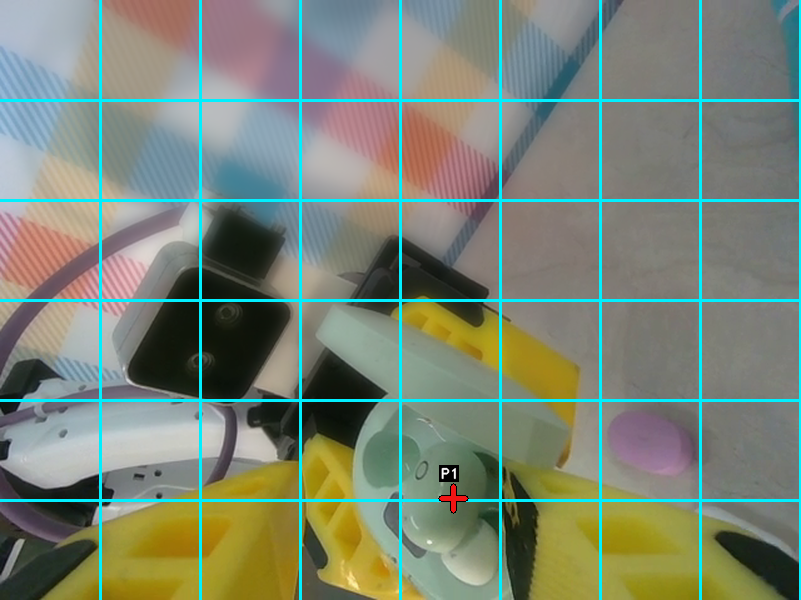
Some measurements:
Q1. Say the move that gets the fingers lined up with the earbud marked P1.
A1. Right by 10 mm and down by 4 mm

